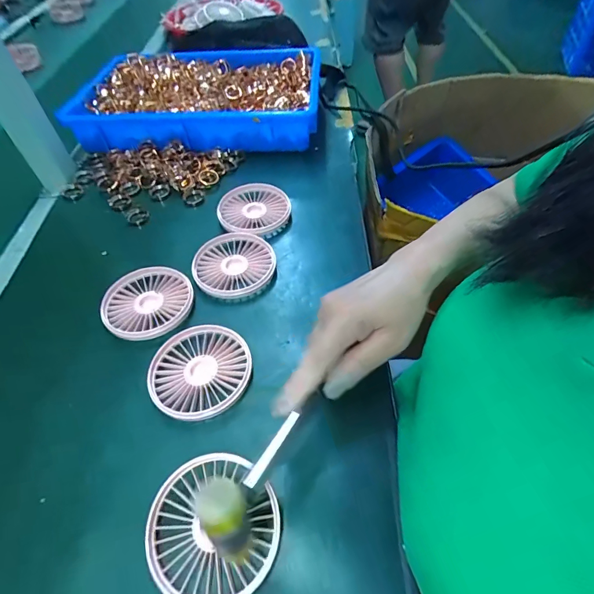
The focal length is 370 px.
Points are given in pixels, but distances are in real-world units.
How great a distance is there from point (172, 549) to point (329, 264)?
0.287m

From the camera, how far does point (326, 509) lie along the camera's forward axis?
0.270 m

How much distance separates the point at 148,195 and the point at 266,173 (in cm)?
15.8

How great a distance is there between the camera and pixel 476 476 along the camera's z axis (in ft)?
0.663

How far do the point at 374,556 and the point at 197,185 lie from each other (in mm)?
443

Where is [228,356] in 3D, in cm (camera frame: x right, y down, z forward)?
(-6.2, 5.4, 33.8)

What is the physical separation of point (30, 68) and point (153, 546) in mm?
993

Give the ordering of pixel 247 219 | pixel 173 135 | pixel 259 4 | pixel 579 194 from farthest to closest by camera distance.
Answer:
1. pixel 259 4
2. pixel 173 135
3. pixel 247 219
4. pixel 579 194

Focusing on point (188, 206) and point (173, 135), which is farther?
point (173, 135)

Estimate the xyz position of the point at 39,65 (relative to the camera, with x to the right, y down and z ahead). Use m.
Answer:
(-0.551, -0.496, 0.801)

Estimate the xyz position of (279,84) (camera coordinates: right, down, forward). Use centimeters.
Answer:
(-2.8, -35.4, 62.2)

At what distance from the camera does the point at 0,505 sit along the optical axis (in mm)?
275

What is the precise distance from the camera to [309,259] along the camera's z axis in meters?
0.419

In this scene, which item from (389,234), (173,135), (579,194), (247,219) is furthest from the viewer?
(389,234)

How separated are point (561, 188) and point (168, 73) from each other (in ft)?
2.021

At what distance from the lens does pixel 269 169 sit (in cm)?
52.2

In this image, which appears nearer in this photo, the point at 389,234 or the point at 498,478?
the point at 498,478

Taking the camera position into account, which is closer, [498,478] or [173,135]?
[498,478]

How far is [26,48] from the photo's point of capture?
777 mm

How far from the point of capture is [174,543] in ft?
0.832

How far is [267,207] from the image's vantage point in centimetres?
45.3

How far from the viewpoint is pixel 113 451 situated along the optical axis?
0.302 m

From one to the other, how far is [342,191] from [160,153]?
0.872 ft
